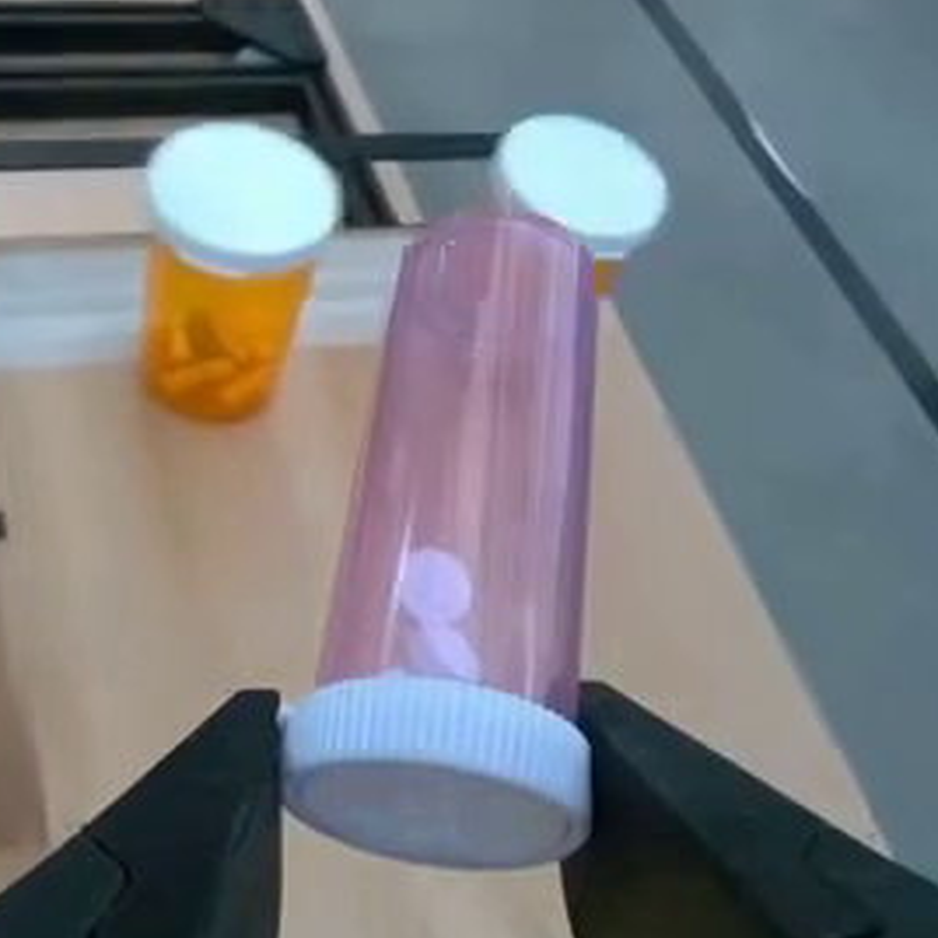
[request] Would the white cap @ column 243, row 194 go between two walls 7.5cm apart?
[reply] Yes
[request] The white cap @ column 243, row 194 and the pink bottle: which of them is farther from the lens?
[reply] The white cap
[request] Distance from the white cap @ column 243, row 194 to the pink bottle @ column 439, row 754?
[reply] Around 20.1cm
